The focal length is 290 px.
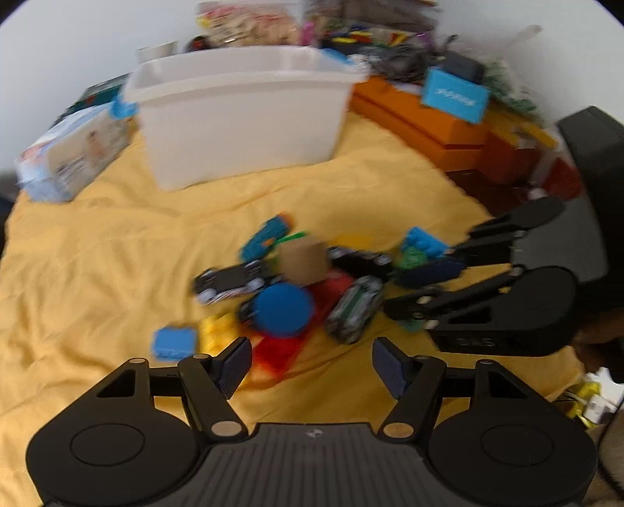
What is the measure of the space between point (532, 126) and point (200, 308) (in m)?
0.563

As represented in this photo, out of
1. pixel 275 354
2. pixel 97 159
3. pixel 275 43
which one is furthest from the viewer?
pixel 275 43

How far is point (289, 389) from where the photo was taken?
0.186 m

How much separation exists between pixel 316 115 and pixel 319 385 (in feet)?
0.964

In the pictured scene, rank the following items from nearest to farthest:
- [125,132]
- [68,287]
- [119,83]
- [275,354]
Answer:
[275,354] → [68,287] → [125,132] → [119,83]

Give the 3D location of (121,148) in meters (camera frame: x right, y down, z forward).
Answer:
(-0.299, -0.204, 0.354)

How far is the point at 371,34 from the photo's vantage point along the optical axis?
20.28 inches

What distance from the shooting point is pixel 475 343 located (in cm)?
12.8

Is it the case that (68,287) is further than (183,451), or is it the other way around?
(68,287)

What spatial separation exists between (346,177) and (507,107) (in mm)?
349

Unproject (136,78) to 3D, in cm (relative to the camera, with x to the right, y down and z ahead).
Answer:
(-19.9, -22.6, 22.8)

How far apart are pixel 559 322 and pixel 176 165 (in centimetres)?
36.2

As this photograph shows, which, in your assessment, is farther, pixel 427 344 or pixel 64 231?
pixel 64 231

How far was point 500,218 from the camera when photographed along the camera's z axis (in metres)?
0.184

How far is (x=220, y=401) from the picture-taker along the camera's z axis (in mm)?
70

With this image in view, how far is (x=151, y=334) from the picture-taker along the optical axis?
0.195 metres

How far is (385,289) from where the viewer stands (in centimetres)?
23.7

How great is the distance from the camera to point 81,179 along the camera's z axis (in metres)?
0.286

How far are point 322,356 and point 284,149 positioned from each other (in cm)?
25.7

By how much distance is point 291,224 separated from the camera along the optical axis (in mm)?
286

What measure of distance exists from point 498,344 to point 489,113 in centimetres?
49.5

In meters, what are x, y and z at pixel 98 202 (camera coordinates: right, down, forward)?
(-0.253, -0.089, 0.269)

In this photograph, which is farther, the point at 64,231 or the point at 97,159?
the point at 97,159
